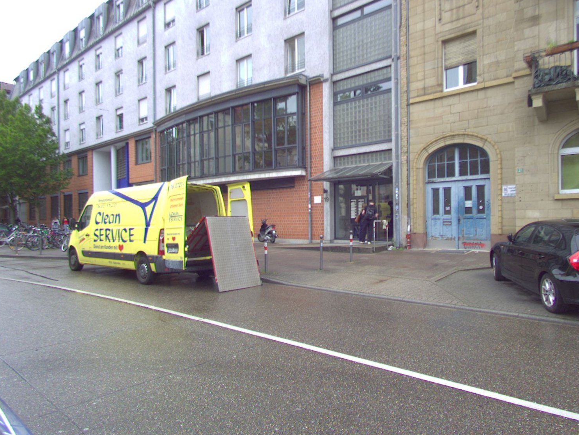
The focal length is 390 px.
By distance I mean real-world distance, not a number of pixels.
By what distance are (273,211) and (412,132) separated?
7855mm

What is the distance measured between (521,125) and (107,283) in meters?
12.7

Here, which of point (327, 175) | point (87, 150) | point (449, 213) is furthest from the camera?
point (87, 150)

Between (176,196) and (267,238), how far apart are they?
9.69 metres

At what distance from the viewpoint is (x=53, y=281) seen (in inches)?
417

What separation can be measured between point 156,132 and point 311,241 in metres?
15.2

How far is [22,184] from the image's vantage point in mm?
31110

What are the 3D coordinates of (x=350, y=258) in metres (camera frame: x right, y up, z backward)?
(2.01, -1.30, -12.65)

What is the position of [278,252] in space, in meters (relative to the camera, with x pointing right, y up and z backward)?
(-0.39, -1.32, -15.17)

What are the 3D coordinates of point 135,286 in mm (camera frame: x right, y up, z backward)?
(-3742, -1626, -9696)

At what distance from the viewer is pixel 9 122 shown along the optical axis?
31292mm

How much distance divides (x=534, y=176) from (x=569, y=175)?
993 mm

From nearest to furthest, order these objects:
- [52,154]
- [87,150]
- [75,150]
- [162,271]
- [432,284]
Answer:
[432,284] < [162,271] < [52,154] < [87,150] < [75,150]

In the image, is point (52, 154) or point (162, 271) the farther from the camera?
point (52, 154)

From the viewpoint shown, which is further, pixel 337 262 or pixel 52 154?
pixel 52 154

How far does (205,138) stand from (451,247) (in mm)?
17324

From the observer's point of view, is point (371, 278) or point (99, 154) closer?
point (371, 278)

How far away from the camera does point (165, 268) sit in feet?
29.6

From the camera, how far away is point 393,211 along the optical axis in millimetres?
17303

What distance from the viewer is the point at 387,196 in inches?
680

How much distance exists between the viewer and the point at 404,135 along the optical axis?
14521mm

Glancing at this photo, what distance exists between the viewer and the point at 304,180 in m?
17.9

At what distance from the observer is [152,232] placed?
9.32 meters
